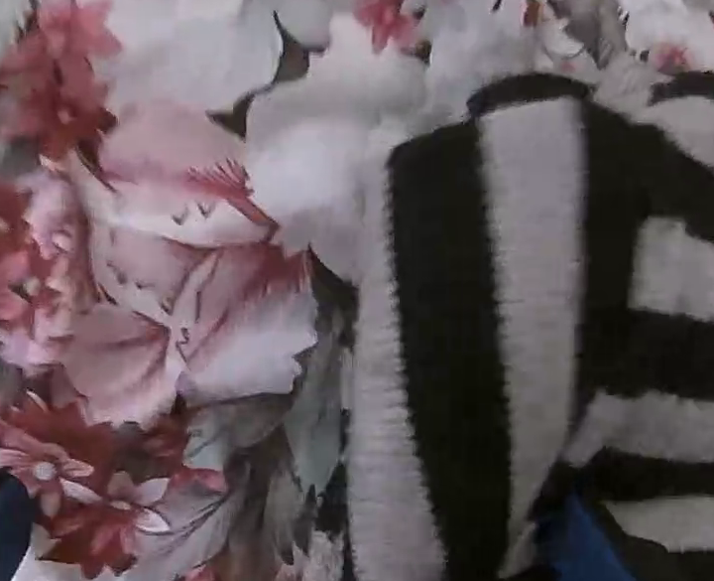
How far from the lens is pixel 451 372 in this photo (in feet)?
0.28

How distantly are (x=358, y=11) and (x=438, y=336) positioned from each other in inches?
3.08

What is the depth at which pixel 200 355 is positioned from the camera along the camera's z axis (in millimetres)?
117

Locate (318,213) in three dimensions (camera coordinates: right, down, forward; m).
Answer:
(-0.008, -0.016, 0.123)

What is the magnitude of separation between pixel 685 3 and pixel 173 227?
17.4 centimetres

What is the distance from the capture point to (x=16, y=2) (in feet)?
0.33

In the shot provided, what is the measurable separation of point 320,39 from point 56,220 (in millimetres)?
67

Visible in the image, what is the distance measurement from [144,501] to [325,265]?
0.06 meters

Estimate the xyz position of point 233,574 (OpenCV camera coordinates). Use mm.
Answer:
(-24, 58, 113)

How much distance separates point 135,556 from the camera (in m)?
0.11

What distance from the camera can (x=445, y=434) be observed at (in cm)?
8.7

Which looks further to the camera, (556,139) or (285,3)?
(285,3)

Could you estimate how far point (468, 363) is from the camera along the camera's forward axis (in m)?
0.09

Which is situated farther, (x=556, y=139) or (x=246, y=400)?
(x=246, y=400)

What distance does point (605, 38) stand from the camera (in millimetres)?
144

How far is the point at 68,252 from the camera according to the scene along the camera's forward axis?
0.11 meters

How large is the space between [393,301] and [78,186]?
2.77 inches

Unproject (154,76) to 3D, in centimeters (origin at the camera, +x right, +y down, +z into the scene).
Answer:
(-4.0, -4.4, 11.4)

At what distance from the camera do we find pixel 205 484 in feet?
0.37

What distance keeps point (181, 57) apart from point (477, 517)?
0.10 metres
